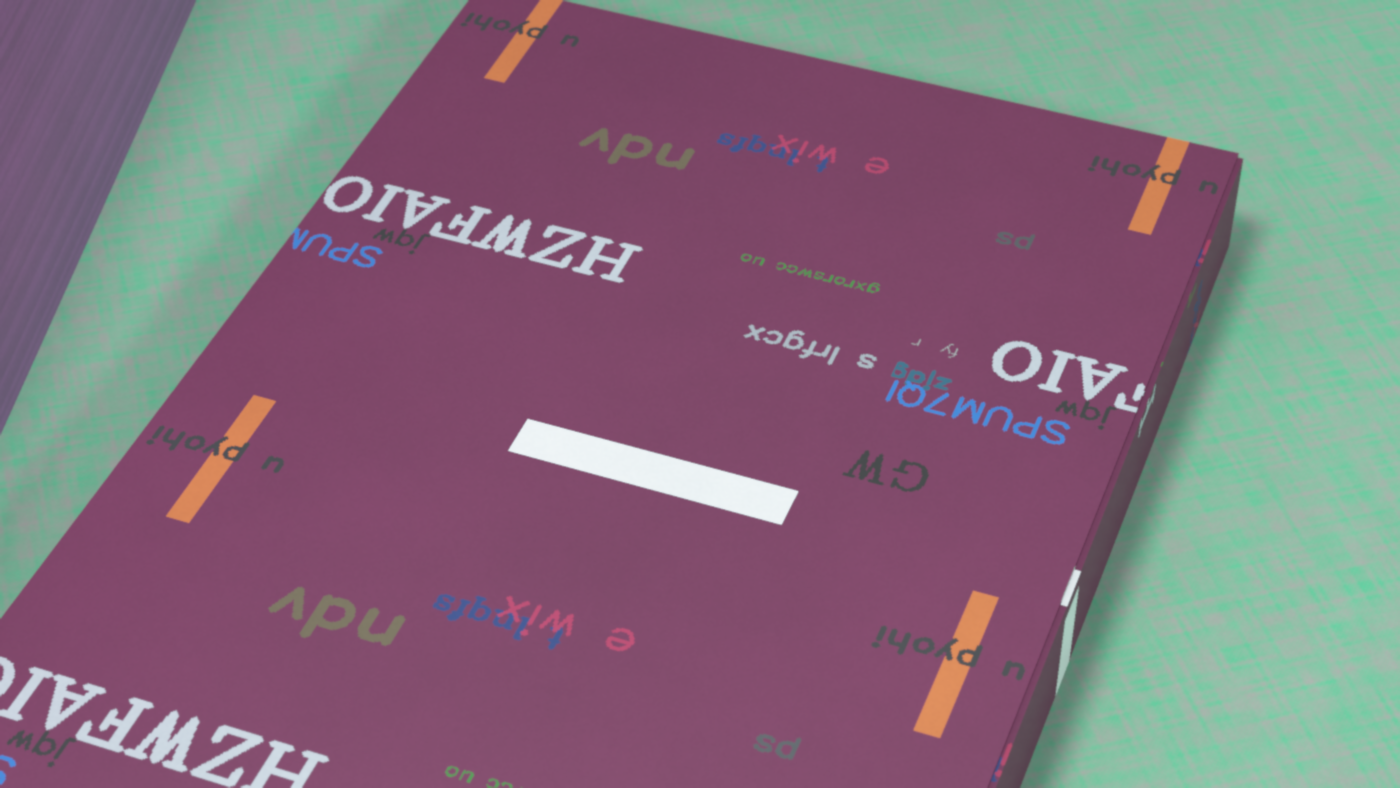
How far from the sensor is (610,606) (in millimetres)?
459

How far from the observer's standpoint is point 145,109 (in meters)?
0.588

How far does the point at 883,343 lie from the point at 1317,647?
8.9 centimetres

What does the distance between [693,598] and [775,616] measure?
13 mm

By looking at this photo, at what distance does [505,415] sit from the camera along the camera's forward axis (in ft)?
1.612

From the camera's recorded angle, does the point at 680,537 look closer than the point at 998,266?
Yes

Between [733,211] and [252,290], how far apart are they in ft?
0.287

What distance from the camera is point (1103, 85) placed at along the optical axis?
59.7cm

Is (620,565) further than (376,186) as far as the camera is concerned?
No

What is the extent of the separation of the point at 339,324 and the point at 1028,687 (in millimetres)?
140

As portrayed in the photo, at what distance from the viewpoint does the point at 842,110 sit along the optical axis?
0.553 m

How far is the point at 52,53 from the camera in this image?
0.528 metres

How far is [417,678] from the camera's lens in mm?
448

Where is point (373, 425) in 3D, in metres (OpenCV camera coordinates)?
(-0.055, 0.005, 0.489)

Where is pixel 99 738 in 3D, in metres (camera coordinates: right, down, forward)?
(-0.090, 0.052, 0.439)

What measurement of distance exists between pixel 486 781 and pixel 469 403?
0.270ft

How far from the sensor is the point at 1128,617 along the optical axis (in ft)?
1.602

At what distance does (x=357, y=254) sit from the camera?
0.522m

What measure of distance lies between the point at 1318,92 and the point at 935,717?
209mm

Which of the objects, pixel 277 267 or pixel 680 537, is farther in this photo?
pixel 277 267

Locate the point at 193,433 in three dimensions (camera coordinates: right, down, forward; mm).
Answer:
(-84, 7, 488)
